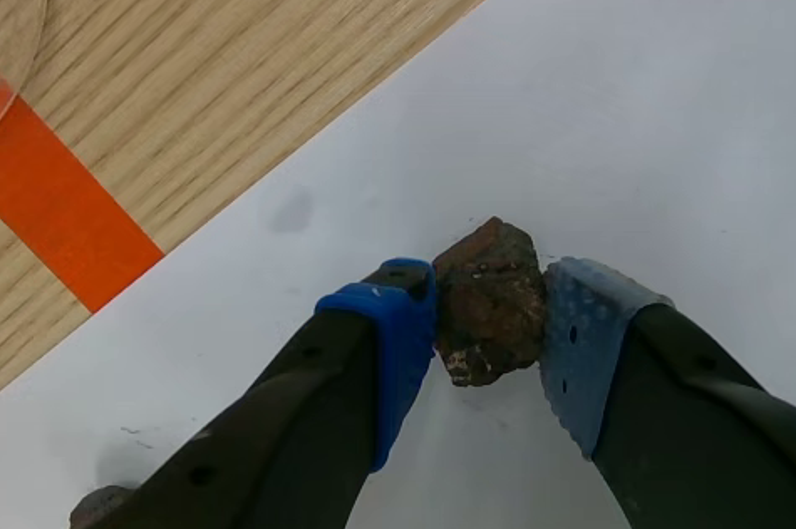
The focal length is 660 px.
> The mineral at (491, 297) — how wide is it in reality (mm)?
approx. 21 mm
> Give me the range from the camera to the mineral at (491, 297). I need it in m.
approx. 0.13 m
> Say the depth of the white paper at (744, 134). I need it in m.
approx. 0.12 m
